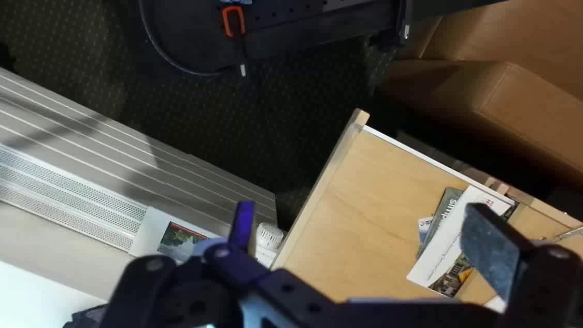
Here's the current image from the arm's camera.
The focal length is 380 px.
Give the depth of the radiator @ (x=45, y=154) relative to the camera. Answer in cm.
Roughly 77.1 centimetres.
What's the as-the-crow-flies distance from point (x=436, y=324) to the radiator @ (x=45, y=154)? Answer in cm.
86.7 centimetres
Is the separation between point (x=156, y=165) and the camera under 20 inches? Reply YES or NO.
NO.
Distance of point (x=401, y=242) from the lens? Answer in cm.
It's about 73.5 centimetres away.
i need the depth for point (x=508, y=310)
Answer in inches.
Maybe 3.3 inches.
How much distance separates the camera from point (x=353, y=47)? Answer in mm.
About 1280 millimetres.
